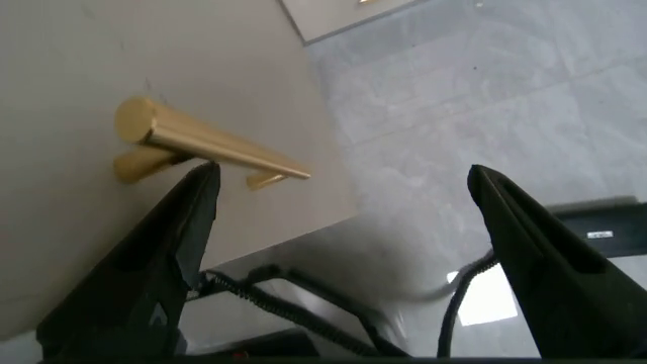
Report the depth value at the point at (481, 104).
Around 758 mm

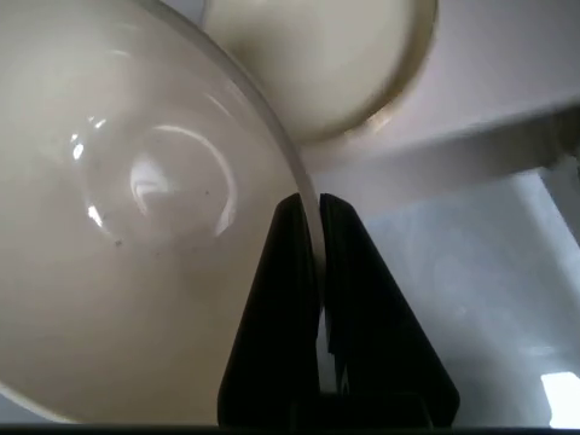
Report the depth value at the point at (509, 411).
Around 586 mm

